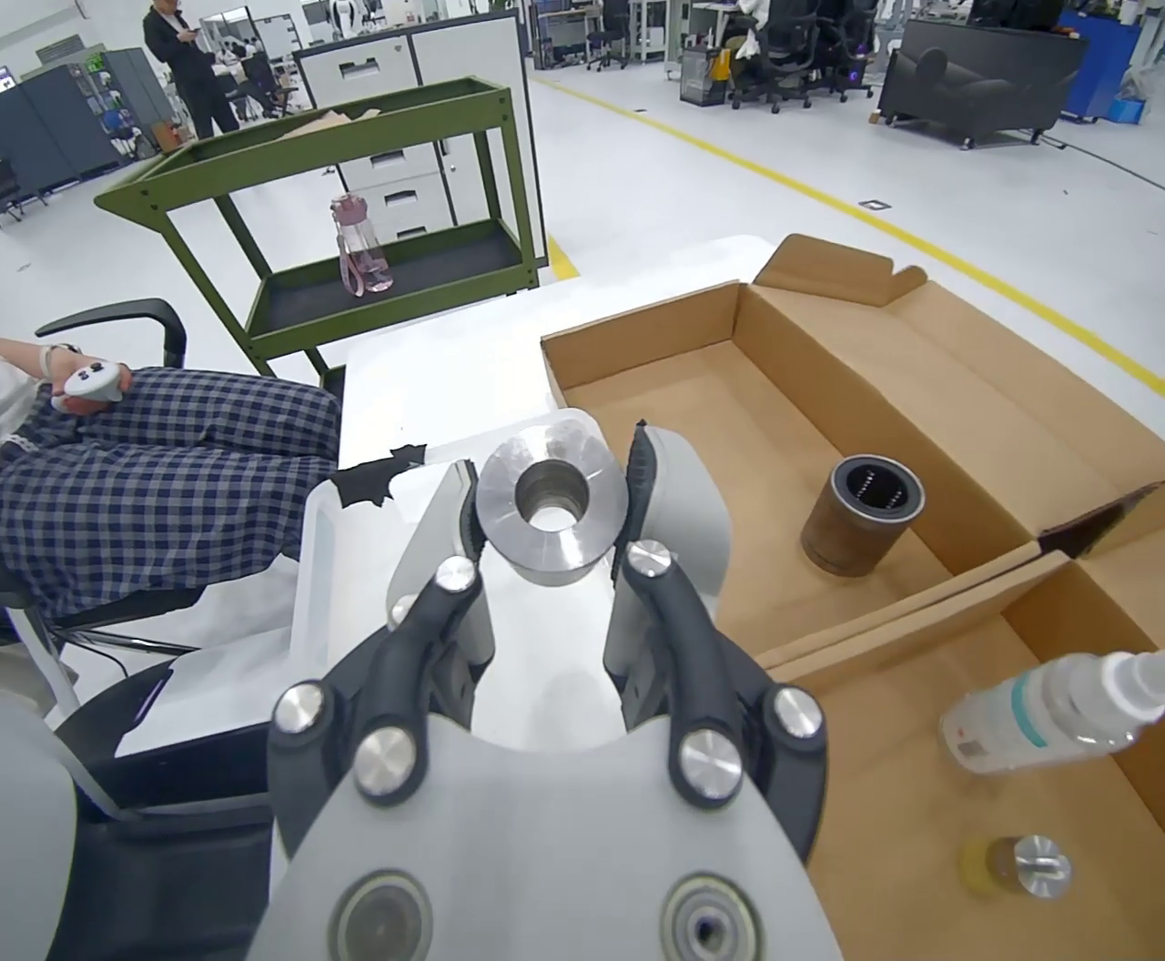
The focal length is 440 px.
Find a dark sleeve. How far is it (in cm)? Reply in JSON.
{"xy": [861, 528], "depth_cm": 24.9}
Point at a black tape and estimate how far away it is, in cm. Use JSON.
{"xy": [373, 478], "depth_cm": 29.1}
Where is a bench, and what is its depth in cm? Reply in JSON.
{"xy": [427, 374], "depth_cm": 51.1}
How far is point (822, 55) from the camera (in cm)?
323.7
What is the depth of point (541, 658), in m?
0.29
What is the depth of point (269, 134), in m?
0.86
